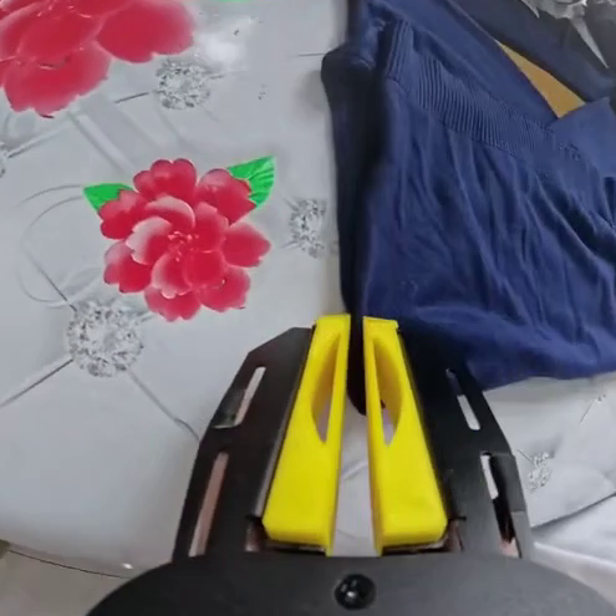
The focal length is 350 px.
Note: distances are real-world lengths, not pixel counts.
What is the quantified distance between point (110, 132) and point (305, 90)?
0.10m

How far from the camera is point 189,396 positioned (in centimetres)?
13.5

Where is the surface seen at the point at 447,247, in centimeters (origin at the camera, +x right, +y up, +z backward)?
(7.5, 3.4, -18.0)

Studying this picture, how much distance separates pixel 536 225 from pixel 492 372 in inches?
4.46

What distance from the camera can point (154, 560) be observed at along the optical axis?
0.12m

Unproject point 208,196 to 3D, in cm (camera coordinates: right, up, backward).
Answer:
(-4.5, 4.9, -15.0)

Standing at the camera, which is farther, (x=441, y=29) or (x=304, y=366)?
(x=441, y=29)

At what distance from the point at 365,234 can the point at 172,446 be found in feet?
0.41

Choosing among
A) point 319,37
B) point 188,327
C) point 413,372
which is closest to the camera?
point 413,372

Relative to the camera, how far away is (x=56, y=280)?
0.12m

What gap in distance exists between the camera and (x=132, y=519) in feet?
0.40

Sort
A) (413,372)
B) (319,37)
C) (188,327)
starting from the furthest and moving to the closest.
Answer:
(319,37)
(188,327)
(413,372)

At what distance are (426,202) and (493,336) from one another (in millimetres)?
86

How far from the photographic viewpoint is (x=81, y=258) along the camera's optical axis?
0.13 metres

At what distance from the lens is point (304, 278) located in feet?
0.52

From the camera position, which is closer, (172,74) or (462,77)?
(172,74)

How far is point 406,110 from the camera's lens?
17.1 centimetres

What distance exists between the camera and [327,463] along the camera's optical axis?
0.237 feet

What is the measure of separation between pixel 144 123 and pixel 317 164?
0.09m

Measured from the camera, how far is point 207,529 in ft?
0.20

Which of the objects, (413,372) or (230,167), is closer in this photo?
(413,372)

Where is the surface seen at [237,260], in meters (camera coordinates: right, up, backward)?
(-0.031, 0.020, -0.150)

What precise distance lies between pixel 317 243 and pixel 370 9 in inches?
6.65
